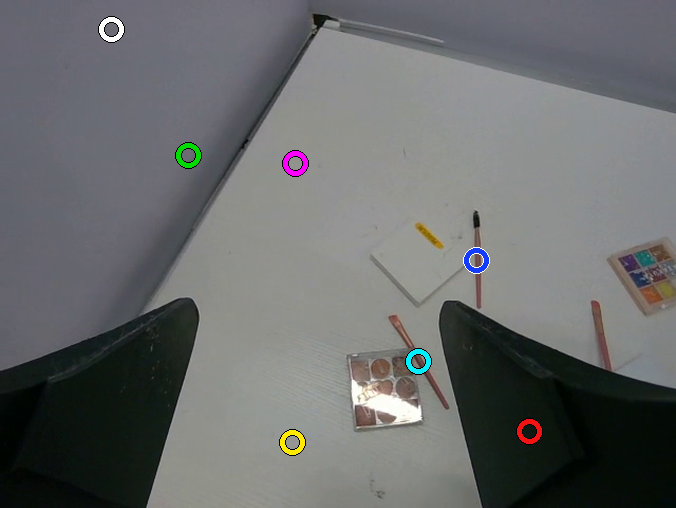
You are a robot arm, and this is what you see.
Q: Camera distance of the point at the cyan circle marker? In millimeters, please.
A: Approximately 407 millimeters.
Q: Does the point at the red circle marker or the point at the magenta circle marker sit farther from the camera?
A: The point at the magenta circle marker.
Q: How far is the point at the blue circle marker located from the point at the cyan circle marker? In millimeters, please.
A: Approximately 131 millimeters.
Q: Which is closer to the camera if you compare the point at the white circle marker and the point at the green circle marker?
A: The point at the white circle marker.
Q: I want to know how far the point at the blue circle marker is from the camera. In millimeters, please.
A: Approximately 452 millimeters.
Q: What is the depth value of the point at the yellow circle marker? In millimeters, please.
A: Approximately 380 millimeters.
